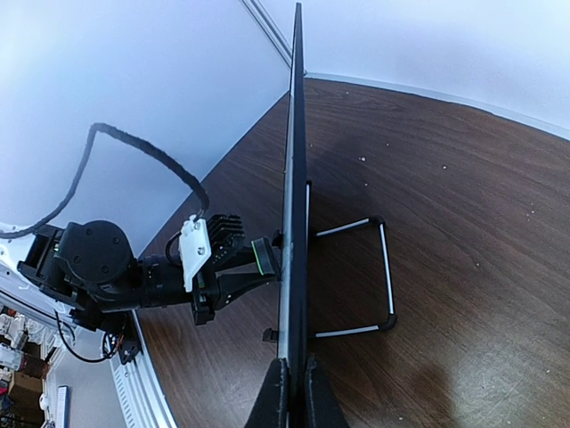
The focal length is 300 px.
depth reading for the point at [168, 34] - 57 centimetres.
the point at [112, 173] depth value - 63 centimetres.
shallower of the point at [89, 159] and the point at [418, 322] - The point at [418, 322].
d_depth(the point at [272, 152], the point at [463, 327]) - 36 centimetres.
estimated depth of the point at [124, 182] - 65 centimetres.
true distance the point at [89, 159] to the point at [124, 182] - 11 centimetres.
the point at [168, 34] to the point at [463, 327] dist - 77 centimetres.
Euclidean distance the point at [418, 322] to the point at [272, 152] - 45 centimetres.
